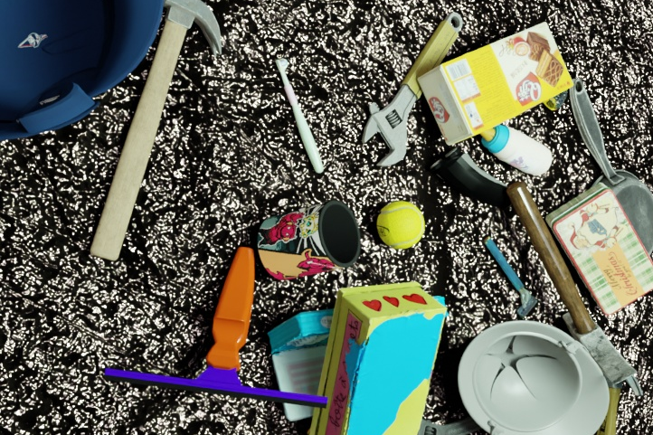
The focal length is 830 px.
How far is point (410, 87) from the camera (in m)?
1.182
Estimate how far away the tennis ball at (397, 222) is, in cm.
113.5
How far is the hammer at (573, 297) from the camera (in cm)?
123.0
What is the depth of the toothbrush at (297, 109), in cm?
107.8
